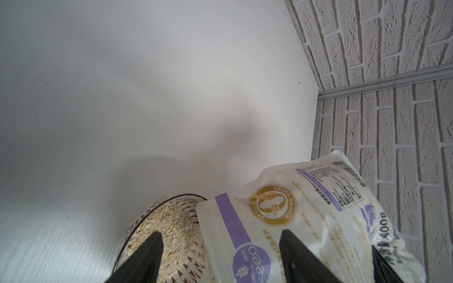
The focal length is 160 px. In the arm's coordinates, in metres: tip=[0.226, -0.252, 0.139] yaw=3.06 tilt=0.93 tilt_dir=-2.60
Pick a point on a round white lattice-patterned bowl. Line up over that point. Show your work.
Round white lattice-patterned bowl: at (144, 213)
Going straight down, the gripper lands at: (164, 204)
Error right in the picture ≈ -0.017 m
Error up in the picture ≈ -0.003 m
Picture right, in the arm's axes = (cos(yaw), sin(yaw)) = (cos(3.06), sin(3.06)) = (-0.997, 0.082)
Picture up, in the arm's axes = (-sin(yaw), cos(yaw)) = (-0.082, -0.997)
Move = error right × picture right + error up × picture up = -0.017 × (-0.997, 0.082) + (-0.003) × (-0.082, -0.997) = (0.017, 0.002) m
Goal = tip + move = (0.226, -0.252) + (0.017, 0.002) = (0.243, -0.250) m
Distance to move = √(0.017² + 0.002²) = 0.017 m
Already lined up (within 0.02 m)? 0.017 < 0.02, so yes
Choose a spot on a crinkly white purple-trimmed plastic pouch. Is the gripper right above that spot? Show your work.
Crinkly white purple-trimmed plastic pouch: at (306, 215)
Going straight down, the gripper lands at: (164, 204)
Error right in the picture ≈ 0.081 m
Error up in the picture ≈ -0.007 m
Picture right, in the arm's axes = (cos(yaw), sin(yaw)) = (cos(3.06), sin(3.06)) = (-0.997, 0.082)
Picture up, in the arm's axes = (-sin(yaw), cos(yaw)) = (-0.082, -0.997)
Move = error right × picture right + error up × picture up = 0.081 × (-0.997, 0.082) + (-0.007) × (-0.082, -0.997) = (-0.080, 0.014) m
Goal = tip + move = (0.226, -0.252) + (-0.080, 0.014) = (0.146, -0.238) m
Distance to move = √((-0.080)² + 0.014²) = 0.081 m
Lined up (within 0.02 m)? 0.081 ≥ 0.02, so no
